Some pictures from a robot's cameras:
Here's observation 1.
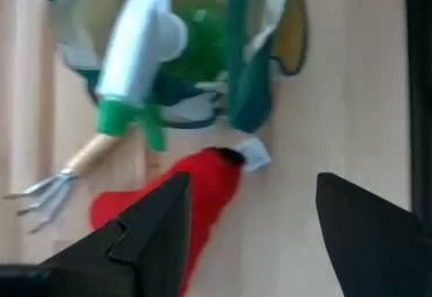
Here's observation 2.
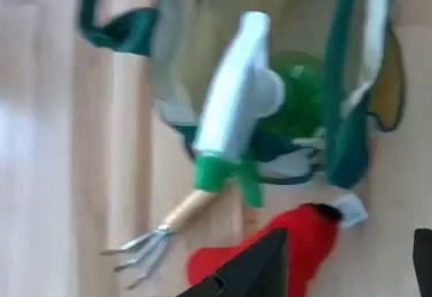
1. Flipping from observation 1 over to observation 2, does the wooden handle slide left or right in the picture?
right
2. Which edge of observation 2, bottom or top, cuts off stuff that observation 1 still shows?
bottom
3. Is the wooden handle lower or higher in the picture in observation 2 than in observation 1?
lower
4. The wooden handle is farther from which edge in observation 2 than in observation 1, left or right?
left
